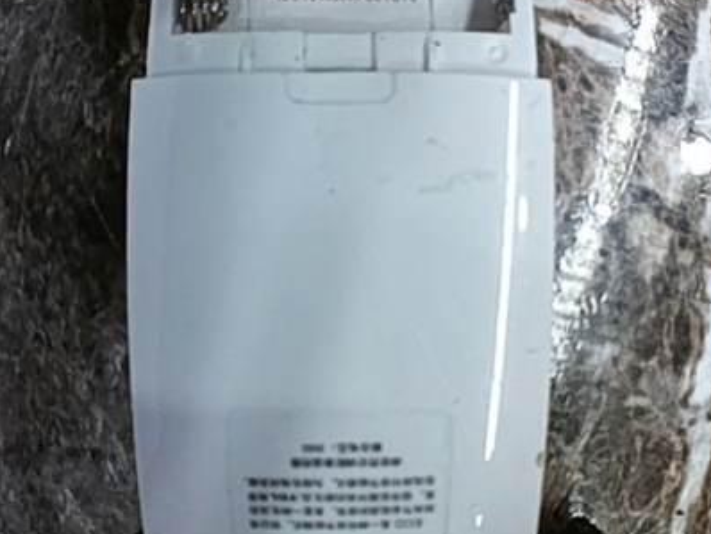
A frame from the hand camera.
Q: So how far away from us is point (215, 425) in this picture?
(A) 14.7 centimeters (B) 7.4 centimeters (C) 1.9 centimeters (D) 3.7 centimeters
A: B
Q: closest to cam between point (343, 49) and point (6, 443)?
(A) point (343, 49) (B) point (6, 443)
A: A
Q: At what distance from the camera does point (143, 336) appear?
(A) 1.4 centimeters (B) 4.2 centimeters (C) 7.4 centimeters (D) 2.4 centimeters
A: C
Q: Compute the depth of point (504, 181) in camera coordinates.
(A) 4.1 centimeters (B) 12.9 centimeters (C) 7.3 centimeters (D) 22.9 centimeters
A: C
Q: Give me the depth of point (33, 229).
(A) 34.2 centimeters (B) 17.6 centimeters (C) 9.1 centimeters (D) 4.7 centimeters
A: C
Q: camera to point (497, 174) distance pls
(A) 7.3 centimeters (B) 3.1 centimeters (C) 4.8 centimeters
A: A
